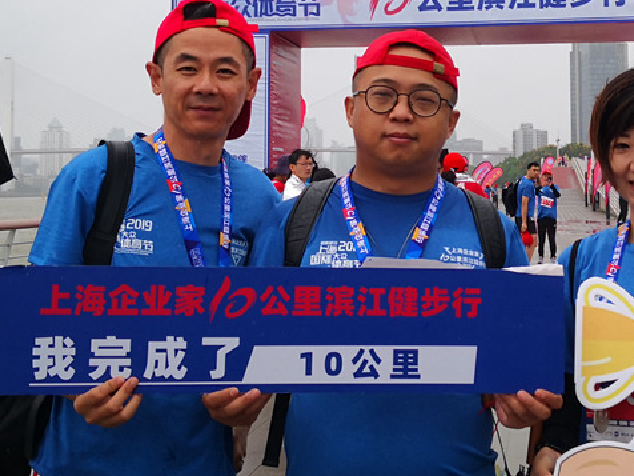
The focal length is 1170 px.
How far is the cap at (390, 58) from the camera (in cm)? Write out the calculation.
Edge pixels: (356, 58), (459, 71)
Real size ≈ 17.0 cm
Size in the image = sqrt((459 - 356)^2 + (71 - 58)^2) = 104 px
Depth = focal length * real size / size in the image = 1170 * 17.0 / 104 = 191.2 cm
